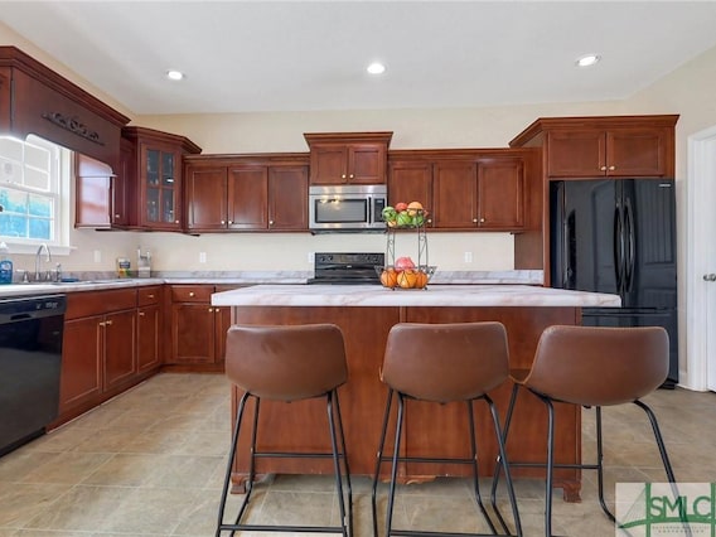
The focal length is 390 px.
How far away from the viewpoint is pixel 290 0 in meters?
2.48

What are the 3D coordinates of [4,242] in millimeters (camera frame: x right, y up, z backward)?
(-2405, 175, -2538)

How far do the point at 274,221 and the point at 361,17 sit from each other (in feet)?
6.64

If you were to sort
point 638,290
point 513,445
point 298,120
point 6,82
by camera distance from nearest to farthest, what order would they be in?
1. point 513,445
2. point 6,82
3. point 638,290
4. point 298,120

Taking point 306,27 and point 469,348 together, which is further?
point 306,27

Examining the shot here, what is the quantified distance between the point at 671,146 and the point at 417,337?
11.7 ft

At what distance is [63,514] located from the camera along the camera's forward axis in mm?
1573

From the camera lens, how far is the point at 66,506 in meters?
1.63

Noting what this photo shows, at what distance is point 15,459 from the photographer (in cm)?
200

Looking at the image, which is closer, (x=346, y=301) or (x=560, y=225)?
(x=346, y=301)

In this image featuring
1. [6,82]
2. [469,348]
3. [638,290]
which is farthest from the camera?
[638,290]

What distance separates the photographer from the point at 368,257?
13.9 ft

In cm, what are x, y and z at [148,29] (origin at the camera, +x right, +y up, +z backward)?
(-151, 171, -273)

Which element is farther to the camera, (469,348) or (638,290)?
(638,290)

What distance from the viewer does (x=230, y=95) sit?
3.82 meters

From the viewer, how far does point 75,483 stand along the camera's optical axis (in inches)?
70.7

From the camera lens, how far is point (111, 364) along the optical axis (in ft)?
9.39

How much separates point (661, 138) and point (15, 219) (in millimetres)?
5295

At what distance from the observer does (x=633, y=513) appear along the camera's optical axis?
1677 mm

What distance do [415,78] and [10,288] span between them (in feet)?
11.1

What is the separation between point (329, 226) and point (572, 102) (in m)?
2.86

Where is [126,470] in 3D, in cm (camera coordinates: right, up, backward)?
(-118, -103, -192)

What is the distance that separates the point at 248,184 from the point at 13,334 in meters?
2.48
